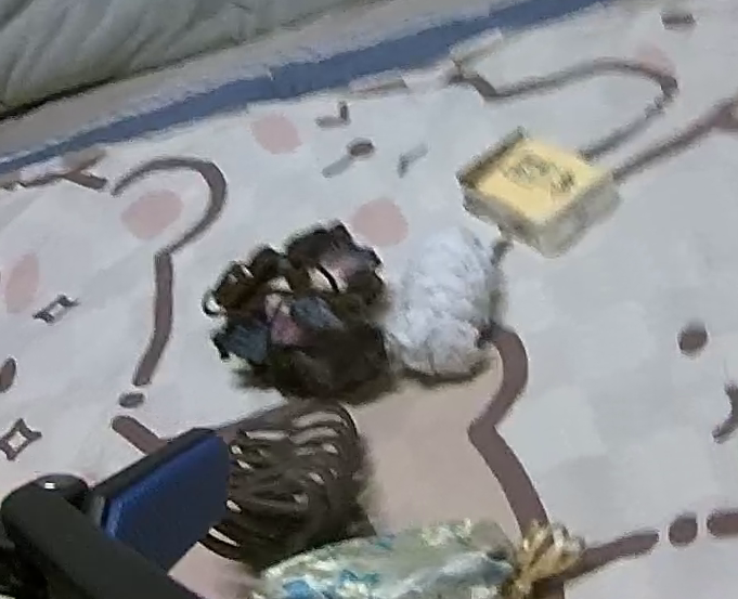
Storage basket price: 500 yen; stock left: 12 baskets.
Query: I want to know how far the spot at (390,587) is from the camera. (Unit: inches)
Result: 9.3
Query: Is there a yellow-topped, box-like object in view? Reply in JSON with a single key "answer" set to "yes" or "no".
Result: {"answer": "yes"}
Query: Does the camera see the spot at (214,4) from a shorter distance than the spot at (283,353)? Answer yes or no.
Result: no
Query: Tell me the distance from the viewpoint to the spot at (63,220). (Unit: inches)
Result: 21.5
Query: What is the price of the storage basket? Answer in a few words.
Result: 500 yen
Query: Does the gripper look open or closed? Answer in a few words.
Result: Can't tell; only part is visible.
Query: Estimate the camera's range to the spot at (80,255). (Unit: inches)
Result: 20.5
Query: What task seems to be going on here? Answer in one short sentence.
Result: The gripper seems to be picking up or sorting small items on a patterned cloth.
